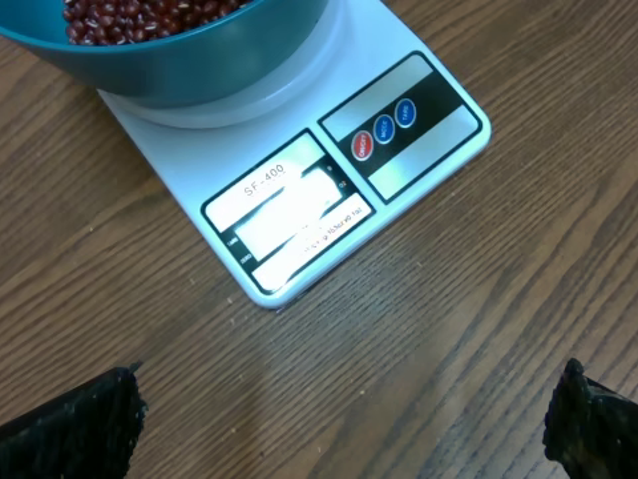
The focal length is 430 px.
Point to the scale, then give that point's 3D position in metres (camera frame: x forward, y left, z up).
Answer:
(451, 148), at (0.216, -0.068, 0.046)

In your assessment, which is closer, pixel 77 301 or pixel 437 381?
pixel 437 381

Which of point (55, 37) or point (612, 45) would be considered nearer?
point (55, 37)

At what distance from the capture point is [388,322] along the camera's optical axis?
211mm

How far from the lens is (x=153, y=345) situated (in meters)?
0.221

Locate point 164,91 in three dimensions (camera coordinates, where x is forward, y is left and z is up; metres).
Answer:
(0.182, 0.063, 0.061)

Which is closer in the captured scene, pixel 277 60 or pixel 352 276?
pixel 277 60

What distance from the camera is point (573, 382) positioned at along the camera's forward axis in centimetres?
8.5

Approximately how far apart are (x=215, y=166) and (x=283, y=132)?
0.038m

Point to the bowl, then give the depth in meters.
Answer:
(212,72), 0.173 meters

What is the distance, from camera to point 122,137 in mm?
253

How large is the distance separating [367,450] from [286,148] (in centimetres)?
15.0

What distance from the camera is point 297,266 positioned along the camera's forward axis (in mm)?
208

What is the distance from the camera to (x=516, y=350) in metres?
0.201

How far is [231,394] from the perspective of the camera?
0.211m

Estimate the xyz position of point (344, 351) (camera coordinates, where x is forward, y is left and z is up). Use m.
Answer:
(0.210, -0.013, -0.055)

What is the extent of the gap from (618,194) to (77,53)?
25.0cm

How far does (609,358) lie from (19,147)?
33.5cm

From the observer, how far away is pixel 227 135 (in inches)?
8.75

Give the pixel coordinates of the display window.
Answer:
(287,214)
